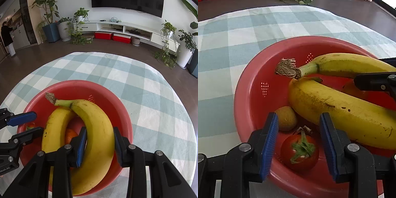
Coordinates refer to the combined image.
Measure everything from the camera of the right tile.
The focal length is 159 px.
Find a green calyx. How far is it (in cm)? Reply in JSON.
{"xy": [299, 151], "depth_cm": 11.2}
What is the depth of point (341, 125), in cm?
12.0
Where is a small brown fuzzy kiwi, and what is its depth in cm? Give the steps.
Pixel: (287, 118)
Endpoints: (284, 106), (289, 131)
Size in the image = sqrt((289 - 284)^2 + (131 - 106)^2) = 25 px
Physical size ≈ 2.6 cm
Depth = focal length * physical size / size in the image = 159 * 2.6 / 25 = 16.5 cm
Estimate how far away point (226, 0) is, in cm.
145.8
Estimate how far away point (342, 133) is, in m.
0.093
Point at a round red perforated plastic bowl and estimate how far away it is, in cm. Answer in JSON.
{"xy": [252, 92], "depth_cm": 14.1}
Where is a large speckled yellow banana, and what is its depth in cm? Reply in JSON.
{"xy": [342, 113], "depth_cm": 12.2}
